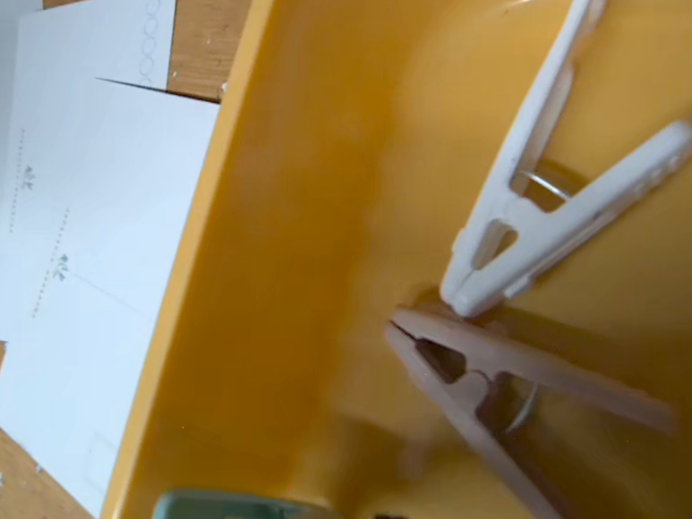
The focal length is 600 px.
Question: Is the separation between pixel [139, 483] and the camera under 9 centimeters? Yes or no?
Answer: No

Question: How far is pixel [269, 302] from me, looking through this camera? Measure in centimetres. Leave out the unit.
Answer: 14.2

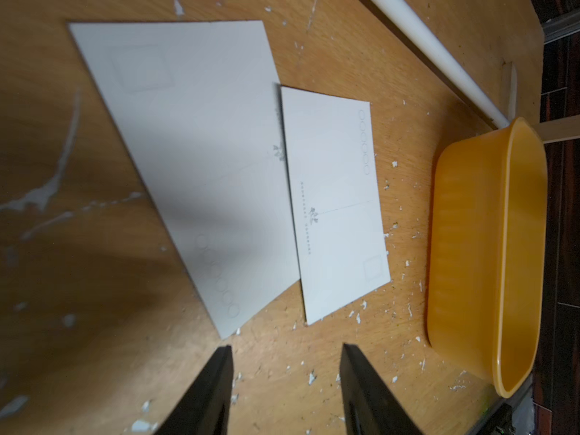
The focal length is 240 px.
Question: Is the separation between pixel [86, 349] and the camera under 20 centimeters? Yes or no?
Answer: Yes

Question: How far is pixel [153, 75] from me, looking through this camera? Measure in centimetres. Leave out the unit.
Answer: 10.8

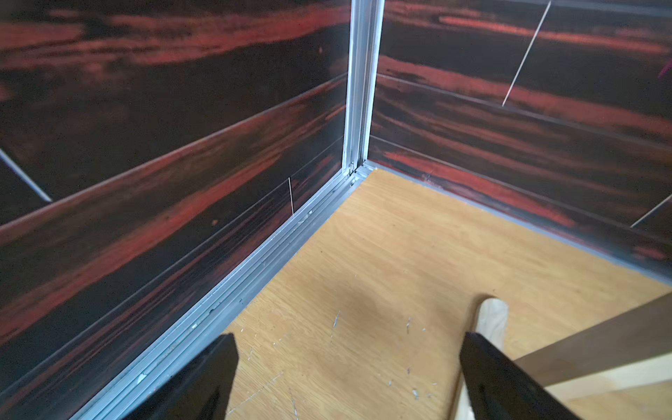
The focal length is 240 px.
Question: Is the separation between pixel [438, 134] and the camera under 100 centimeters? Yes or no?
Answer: Yes

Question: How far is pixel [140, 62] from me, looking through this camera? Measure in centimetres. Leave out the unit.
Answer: 18.7

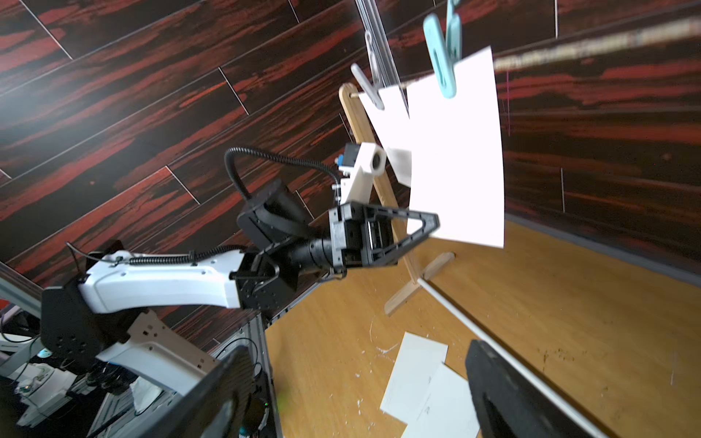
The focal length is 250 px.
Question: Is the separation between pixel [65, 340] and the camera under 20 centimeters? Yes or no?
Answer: No

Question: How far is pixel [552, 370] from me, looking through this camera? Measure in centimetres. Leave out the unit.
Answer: 38.8

